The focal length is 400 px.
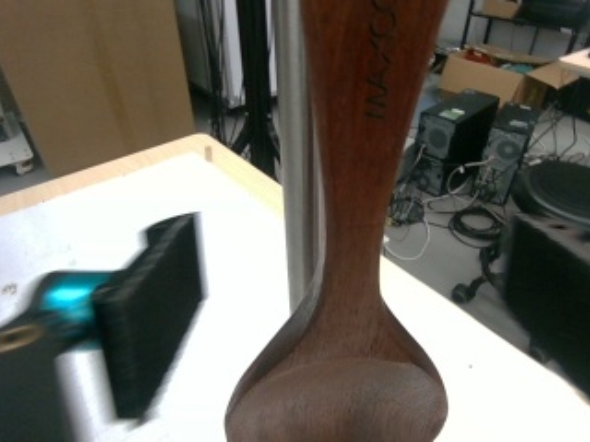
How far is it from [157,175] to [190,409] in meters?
0.437

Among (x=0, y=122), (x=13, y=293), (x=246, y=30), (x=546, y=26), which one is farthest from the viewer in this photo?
(x=546, y=26)

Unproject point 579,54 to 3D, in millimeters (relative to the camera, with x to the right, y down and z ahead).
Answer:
(927, -543, 1257)

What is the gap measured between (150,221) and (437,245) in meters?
1.211

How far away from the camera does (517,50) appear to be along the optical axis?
2667 millimetres

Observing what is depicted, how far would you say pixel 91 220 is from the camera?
60.5 cm

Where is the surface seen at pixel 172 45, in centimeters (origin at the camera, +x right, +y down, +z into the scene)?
(-58.3, -84.2, 192.7)

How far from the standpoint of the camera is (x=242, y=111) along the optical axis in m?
2.197

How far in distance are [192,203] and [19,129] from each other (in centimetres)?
201.0

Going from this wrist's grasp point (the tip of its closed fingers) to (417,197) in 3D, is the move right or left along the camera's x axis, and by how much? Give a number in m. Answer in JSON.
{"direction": "right", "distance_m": 0.518}

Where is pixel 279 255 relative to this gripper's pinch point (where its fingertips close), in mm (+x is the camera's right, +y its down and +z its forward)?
(-33, 39, 424)

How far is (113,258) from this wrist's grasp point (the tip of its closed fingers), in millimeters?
496

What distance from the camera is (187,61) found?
231.7cm

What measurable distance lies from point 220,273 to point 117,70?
5.529 feet

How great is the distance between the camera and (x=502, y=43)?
2733 millimetres

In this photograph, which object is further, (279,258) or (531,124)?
(531,124)

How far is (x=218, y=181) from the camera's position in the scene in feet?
2.235

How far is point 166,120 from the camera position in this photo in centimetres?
209.2

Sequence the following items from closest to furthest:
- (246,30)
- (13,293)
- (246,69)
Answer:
1. (13,293)
2. (246,30)
3. (246,69)

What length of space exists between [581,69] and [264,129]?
1076mm

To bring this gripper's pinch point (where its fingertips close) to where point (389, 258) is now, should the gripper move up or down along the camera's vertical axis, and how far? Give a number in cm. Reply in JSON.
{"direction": "down", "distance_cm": 13.5}

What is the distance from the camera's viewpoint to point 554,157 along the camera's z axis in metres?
1.901

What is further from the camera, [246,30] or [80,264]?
[246,30]

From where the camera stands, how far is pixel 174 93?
6.720 ft

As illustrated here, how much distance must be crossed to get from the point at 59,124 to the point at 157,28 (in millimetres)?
623

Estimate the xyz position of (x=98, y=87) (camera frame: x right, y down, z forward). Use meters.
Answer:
(-0.887, -0.606, 1.837)
